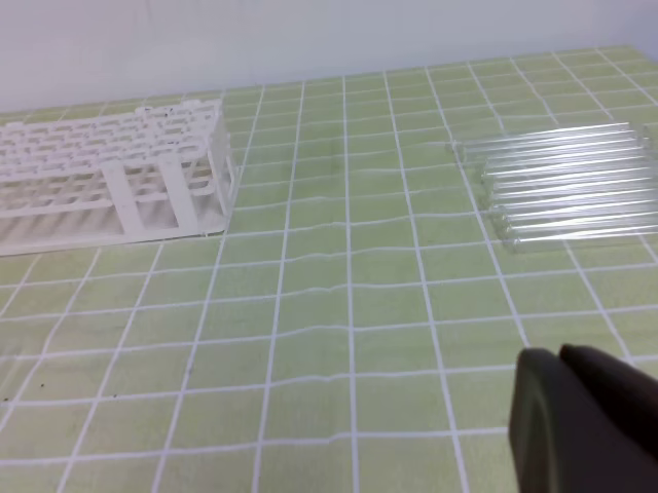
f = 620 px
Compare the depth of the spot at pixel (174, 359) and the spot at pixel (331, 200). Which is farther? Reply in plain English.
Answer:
That's the spot at pixel (331, 200).
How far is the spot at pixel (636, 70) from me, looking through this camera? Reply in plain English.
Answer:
That's 63.9 centimetres.
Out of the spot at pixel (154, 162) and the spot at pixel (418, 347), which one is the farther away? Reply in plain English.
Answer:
It would be the spot at pixel (154, 162).
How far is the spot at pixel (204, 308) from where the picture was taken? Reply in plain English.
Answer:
The camera is 39.8 centimetres from the spot at pixel (204, 308).
